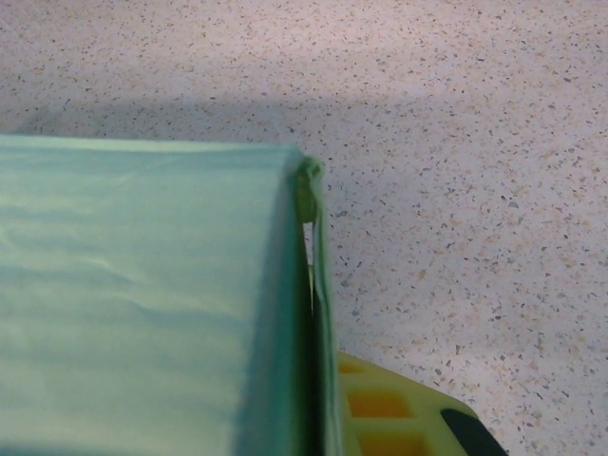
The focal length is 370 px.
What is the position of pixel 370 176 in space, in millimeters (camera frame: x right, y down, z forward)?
(42, -36, 238)

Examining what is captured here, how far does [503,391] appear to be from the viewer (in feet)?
0.594

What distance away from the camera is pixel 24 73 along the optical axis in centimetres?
31.9

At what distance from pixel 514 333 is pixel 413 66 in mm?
194

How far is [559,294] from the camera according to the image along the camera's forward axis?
196 mm

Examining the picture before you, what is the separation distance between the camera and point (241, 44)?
0.990 ft

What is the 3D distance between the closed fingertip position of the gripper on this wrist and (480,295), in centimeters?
14.3

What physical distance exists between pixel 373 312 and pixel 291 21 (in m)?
0.246

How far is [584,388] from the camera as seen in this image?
178mm

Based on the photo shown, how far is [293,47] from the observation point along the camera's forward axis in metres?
0.293

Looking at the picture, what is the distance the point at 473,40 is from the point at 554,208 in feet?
0.469

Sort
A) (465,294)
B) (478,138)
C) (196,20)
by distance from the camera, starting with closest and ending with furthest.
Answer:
(465,294) < (478,138) < (196,20)

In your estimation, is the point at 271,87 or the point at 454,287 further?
the point at 271,87

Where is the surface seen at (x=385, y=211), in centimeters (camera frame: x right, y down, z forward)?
(4.9, -1.2, 22.7)

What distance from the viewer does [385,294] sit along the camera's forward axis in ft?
0.679

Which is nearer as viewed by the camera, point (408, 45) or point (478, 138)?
point (478, 138)

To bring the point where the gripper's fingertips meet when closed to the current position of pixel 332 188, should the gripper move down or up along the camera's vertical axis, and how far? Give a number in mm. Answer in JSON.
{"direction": "up", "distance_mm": 62}

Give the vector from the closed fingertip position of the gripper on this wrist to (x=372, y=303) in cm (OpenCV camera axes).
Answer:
(3.6, 0.5, 11.3)

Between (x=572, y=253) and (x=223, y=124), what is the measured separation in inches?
9.26

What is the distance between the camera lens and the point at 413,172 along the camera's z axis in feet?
0.774

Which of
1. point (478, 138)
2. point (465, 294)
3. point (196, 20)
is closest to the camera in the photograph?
point (465, 294)

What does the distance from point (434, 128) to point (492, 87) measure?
2.11 inches

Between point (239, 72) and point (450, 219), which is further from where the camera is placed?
point (239, 72)

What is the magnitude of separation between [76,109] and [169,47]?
9.1 centimetres

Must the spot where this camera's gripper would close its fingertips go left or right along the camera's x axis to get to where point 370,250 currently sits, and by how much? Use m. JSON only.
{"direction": "right", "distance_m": 0.036}

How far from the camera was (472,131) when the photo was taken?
0.796 feet

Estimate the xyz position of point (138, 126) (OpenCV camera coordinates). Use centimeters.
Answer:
(-12.6, -7.9, 27.9)
